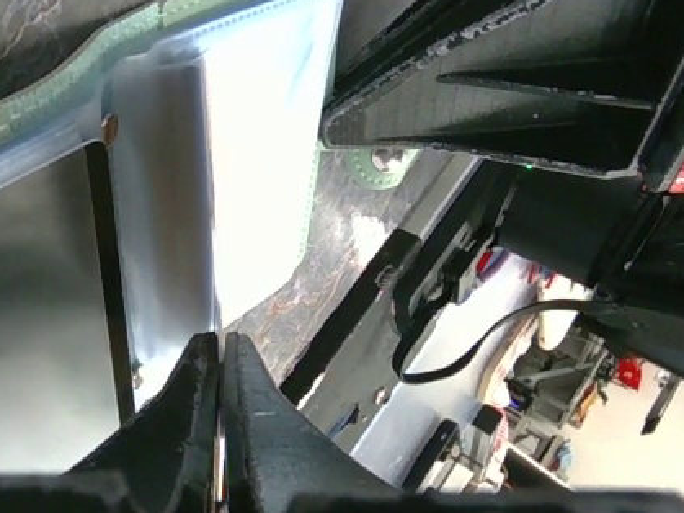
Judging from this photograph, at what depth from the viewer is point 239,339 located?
134 mm

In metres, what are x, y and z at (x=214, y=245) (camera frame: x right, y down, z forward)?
(-0.031, -0.003, 0.170)

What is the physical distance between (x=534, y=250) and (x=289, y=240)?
20.5 cm

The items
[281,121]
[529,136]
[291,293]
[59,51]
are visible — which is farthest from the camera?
[291,293]

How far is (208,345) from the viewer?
0.129m

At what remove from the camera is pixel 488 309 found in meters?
0.549

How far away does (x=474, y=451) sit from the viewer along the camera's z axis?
83.0 cm

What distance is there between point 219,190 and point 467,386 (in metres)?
0.518

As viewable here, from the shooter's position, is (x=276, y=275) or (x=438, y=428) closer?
(x=276, y=275)

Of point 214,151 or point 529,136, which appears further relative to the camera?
point 529,136

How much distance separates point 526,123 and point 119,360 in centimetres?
12.4

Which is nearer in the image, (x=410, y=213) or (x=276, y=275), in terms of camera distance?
(x=276, y=275)

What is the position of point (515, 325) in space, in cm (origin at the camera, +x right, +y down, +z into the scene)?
(15.9, 6.5, 69.6)

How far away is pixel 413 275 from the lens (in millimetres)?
345

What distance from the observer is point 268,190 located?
188 mm

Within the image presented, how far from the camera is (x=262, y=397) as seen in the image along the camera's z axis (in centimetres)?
10.2

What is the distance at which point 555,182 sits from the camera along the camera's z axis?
0.373 metres

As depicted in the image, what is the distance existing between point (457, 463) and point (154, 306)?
618 mm

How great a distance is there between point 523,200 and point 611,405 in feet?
15.505

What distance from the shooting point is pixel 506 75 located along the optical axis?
182mm

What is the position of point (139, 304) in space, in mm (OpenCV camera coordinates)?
(-50, 12, 169)

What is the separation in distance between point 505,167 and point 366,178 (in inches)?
5.48

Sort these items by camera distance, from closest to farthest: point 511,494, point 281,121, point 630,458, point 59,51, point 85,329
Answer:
point 511,494 → point 59,51 → point 85,329 → point 281,121 → point 630,458
